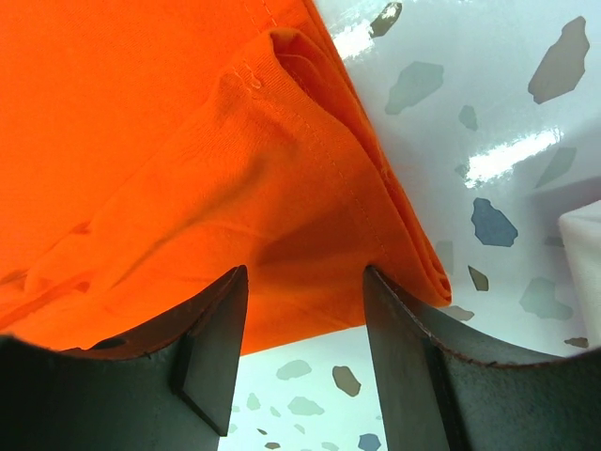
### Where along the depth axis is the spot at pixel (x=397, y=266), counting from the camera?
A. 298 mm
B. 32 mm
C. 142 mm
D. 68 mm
C.

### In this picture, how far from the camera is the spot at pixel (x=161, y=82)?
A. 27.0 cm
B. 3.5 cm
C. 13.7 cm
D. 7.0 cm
C.

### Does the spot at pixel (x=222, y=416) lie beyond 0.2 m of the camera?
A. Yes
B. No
B.

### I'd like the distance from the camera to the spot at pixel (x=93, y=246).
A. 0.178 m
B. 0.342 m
A.

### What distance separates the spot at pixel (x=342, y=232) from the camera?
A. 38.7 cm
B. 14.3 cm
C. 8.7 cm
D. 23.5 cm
B.

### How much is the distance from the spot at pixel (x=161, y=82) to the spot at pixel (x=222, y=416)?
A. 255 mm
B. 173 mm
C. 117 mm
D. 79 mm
C.

